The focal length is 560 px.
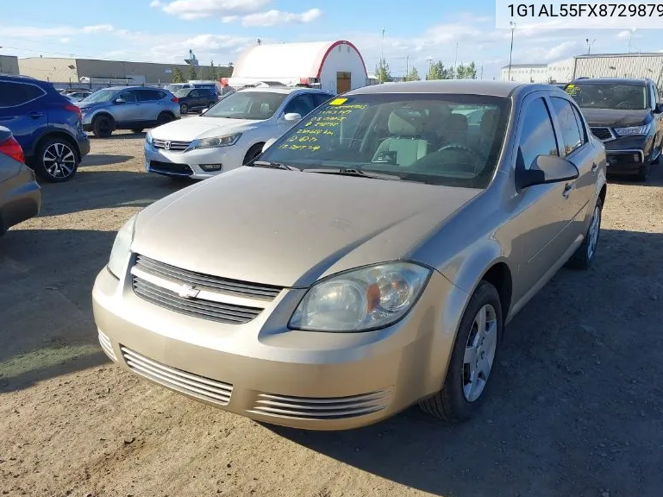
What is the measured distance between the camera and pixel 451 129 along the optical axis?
3.48 m

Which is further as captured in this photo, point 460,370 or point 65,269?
point 65,269

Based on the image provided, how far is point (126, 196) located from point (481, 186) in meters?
6.72

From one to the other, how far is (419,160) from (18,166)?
409 centimetres

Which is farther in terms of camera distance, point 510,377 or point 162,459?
point 510,377

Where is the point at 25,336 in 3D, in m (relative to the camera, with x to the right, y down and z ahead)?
(-2.05, 0.59, 3.78)

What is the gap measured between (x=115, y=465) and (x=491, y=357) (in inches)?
78.4

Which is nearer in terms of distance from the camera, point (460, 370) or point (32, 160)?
point (460, 370)

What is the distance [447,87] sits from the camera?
388cm

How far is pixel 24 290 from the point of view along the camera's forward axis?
4.59m

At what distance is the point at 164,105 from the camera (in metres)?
19.6

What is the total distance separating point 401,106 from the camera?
3803 millimetres

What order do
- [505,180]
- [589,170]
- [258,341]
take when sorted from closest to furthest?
[258,341]
[505,180]
[589,170]

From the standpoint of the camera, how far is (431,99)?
12.2ft

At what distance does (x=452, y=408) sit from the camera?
8.81 feet

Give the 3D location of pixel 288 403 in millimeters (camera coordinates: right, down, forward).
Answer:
(-171, 616, 2237)

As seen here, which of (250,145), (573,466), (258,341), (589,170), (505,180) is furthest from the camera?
(250,145)

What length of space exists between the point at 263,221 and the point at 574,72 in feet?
145

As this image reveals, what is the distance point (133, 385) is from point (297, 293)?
153cm

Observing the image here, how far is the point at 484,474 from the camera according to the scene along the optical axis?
2.53 meters

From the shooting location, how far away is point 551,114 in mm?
4089

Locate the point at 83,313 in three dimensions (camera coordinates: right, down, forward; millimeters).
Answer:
(-1825, 479, 4147)

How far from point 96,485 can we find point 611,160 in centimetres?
953
